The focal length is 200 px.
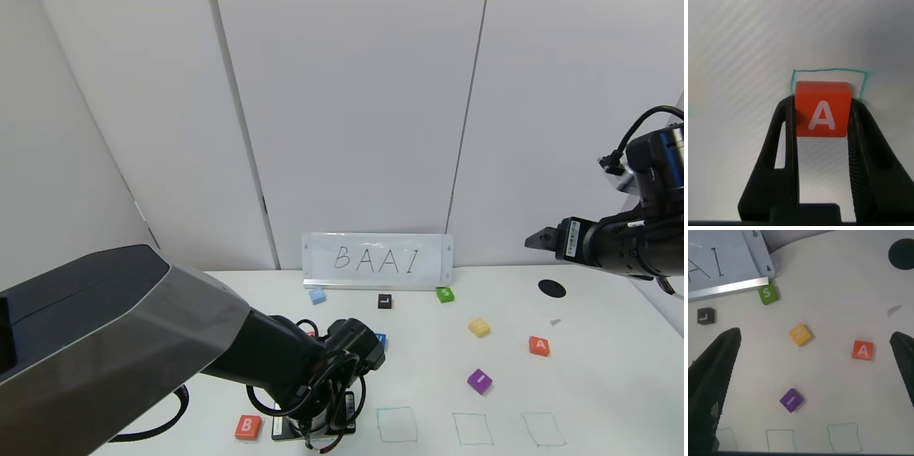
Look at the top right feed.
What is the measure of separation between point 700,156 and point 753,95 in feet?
0.22

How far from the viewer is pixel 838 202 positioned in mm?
164

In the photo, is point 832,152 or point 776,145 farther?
point 832,152

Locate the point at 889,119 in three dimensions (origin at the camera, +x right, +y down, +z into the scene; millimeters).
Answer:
(55, 4, 126)

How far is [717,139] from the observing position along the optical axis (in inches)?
5.50

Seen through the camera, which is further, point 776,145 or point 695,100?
point 695,100

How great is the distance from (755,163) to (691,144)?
4.6 cm

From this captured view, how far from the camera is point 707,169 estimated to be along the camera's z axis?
0.15 metres

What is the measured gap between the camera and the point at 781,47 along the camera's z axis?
10.9 centimetres

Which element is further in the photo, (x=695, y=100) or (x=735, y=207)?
(x=735, y=207)

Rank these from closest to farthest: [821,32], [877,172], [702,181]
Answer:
[877,172], [821,32], [702,181]

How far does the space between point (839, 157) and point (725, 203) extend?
10.5 cm

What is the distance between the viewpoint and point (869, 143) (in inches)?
3.74

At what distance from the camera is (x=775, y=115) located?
0.360 feet

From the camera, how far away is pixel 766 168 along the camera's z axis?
0.08 meters

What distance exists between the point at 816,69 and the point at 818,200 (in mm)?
108

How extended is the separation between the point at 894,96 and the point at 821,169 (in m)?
0.07

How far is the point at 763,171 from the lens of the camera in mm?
79

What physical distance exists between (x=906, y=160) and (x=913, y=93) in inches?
2.02

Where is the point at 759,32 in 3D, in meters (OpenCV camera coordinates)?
(-0.022, -0.042, 0.106)

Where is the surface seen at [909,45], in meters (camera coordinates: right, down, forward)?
(0.057, -0.035, 0.105)

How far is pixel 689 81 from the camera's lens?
12.0 cm

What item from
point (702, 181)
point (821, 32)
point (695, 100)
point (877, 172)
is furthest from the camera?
point (702, 181)
